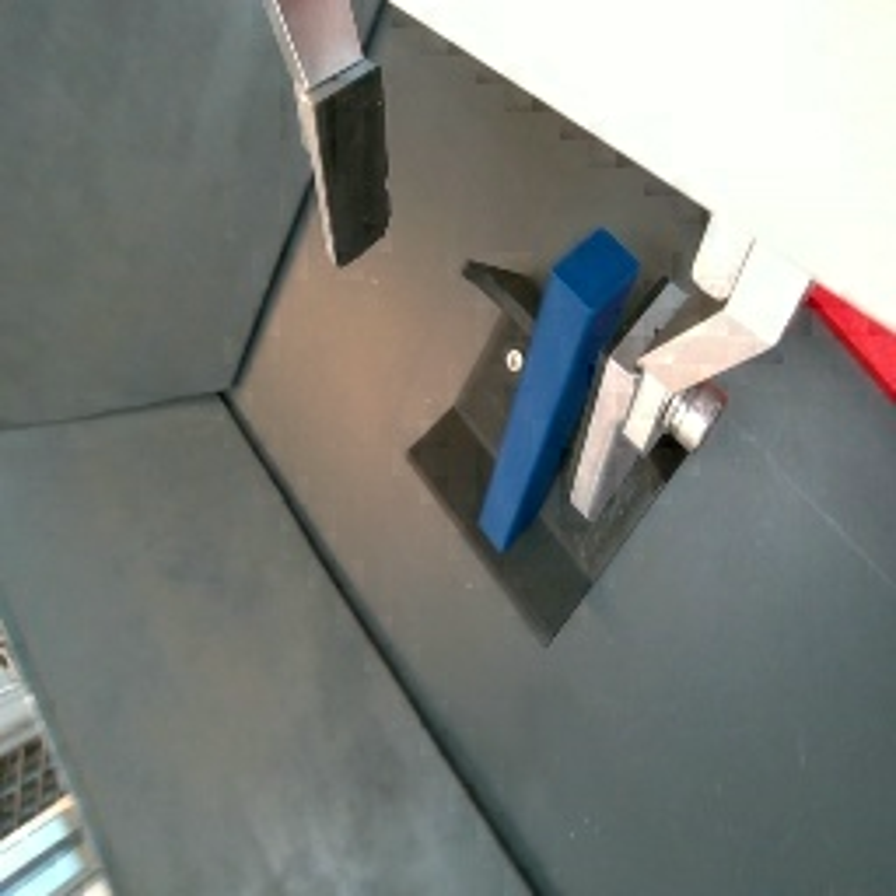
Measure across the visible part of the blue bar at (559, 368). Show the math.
Actual size ≈ 15.0 cm
Endpoints: (495, 548), (608, 232)
Size in the image = √((608 − 495)² + (548 − 232)²) = 336 px
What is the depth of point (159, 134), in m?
0.379
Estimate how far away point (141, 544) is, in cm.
43.1
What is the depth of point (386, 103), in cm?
36.6
